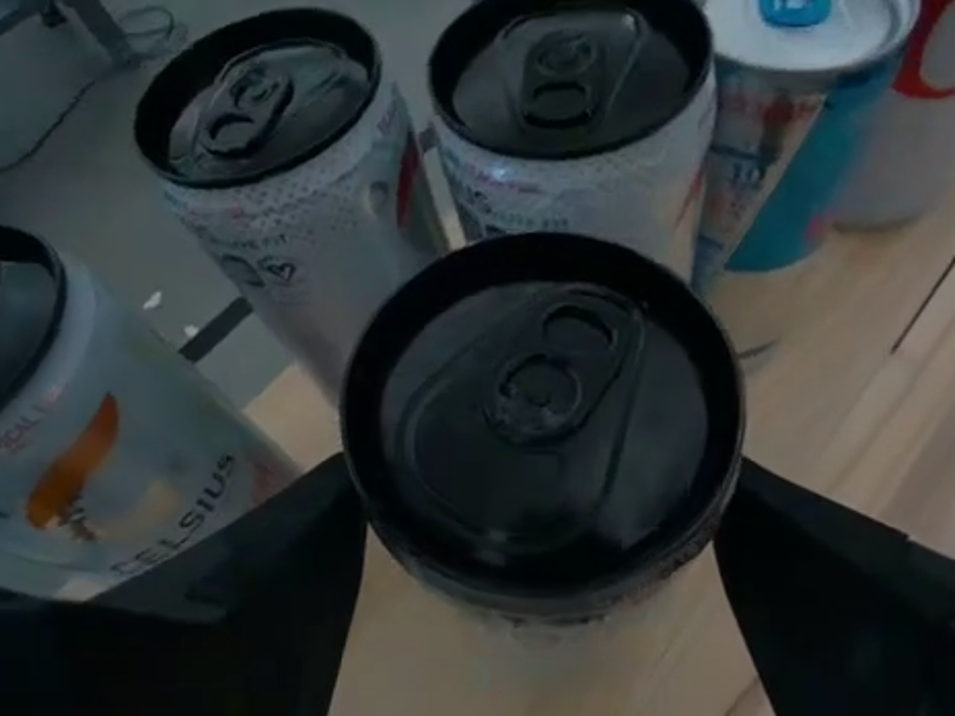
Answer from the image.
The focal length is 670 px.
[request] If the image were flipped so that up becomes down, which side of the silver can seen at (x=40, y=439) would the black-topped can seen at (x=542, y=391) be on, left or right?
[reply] right
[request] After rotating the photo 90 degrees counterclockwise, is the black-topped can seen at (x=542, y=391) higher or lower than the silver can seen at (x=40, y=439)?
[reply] higher
